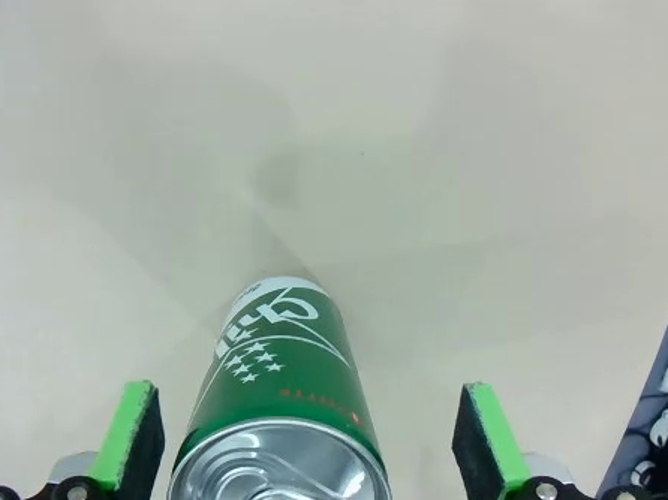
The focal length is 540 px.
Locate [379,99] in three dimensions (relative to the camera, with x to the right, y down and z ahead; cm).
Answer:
(2.0, -6.6, 23.4)

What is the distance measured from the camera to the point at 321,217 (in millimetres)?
242

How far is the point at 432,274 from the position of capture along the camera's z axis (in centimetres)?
25.3

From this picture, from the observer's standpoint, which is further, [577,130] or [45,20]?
[577,130]

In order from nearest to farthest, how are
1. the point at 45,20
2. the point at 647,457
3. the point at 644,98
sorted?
the point at 45,20, the point at 644,98, the point at 647,457

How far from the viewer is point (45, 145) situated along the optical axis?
22.4cm

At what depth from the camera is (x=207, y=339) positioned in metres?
0.249

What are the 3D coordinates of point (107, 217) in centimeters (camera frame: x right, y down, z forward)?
(-10.3, -1.5, 23.3)

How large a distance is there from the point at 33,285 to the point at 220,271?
0.094m

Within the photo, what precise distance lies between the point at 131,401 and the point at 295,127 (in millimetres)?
149

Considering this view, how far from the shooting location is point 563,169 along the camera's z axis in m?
0.248

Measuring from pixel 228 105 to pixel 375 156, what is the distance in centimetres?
6.8

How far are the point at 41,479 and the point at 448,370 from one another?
0.762 feet

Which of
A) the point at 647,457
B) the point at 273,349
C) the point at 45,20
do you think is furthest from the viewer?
the point at 647,457

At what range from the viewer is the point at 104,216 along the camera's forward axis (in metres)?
0.233

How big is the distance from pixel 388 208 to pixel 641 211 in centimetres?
13.9

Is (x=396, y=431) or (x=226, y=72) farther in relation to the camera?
(x=396, y=431)

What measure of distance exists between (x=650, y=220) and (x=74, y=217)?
0.952 feet

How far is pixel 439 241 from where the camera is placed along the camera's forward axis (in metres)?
0.250

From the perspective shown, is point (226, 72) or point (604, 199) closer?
point (226, 72)

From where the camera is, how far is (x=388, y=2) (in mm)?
226

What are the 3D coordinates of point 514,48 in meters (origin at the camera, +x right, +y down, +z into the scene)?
(0.085, -0.094, 0.234)

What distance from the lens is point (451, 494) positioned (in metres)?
0.280
